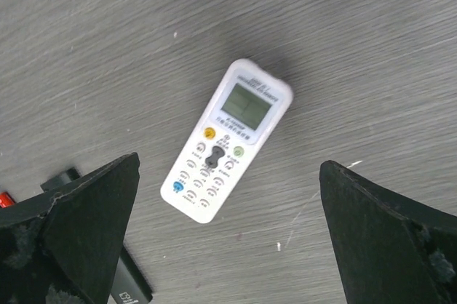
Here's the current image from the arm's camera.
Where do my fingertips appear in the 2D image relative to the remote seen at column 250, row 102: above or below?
below
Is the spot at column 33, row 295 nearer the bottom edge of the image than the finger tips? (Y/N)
Y
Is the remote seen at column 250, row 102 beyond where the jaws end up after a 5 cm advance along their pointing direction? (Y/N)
Y
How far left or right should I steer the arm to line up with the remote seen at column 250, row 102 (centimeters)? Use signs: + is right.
1.4
